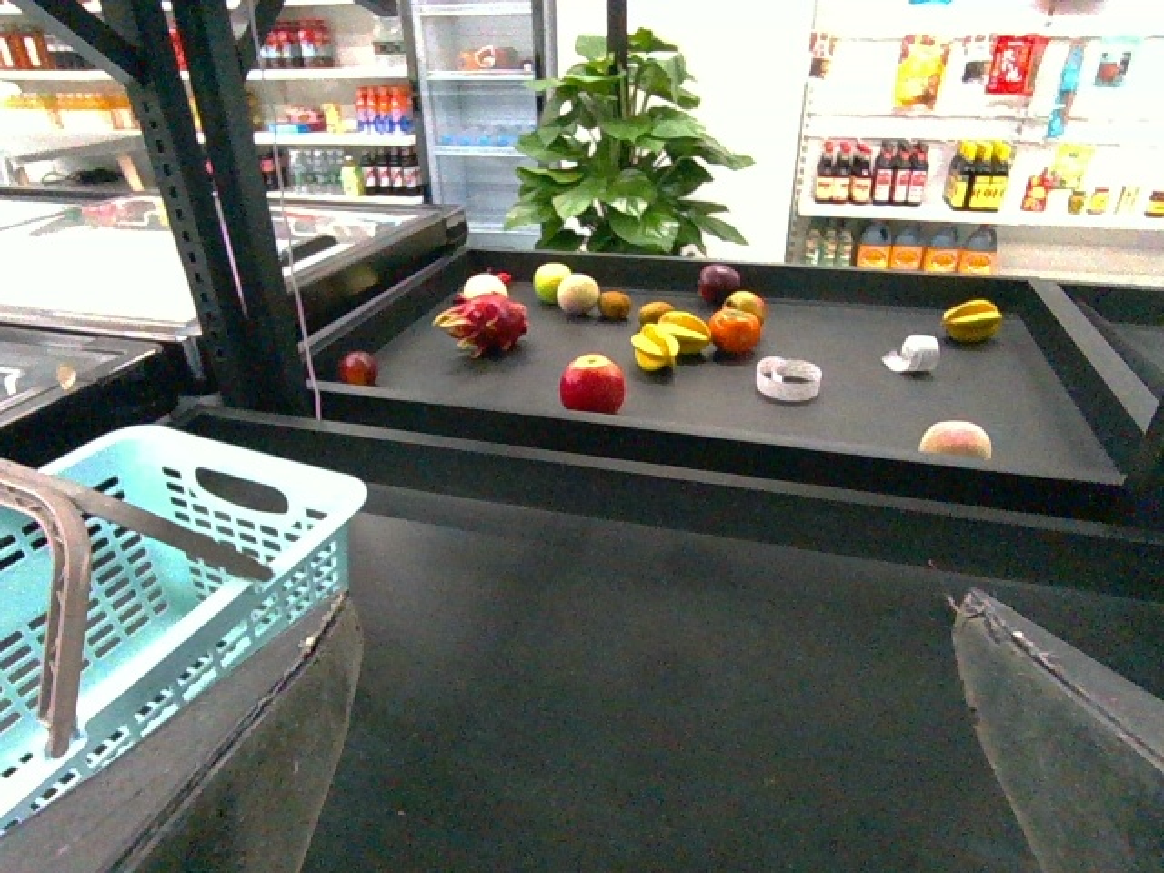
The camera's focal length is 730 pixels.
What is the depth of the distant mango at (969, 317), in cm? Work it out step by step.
Actual size ≈ 7.8 cm
Edges: (962, 302), (982, 342)
Size in pixels = √((982 - 962)² + (342 - 302)²) = 45 px
Depth = focal length × actual size / size in pixels = 730 × 7.8 / 45 = 126.5 cm
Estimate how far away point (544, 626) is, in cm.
68.3
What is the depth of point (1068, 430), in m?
0.988
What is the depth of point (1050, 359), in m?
1.168
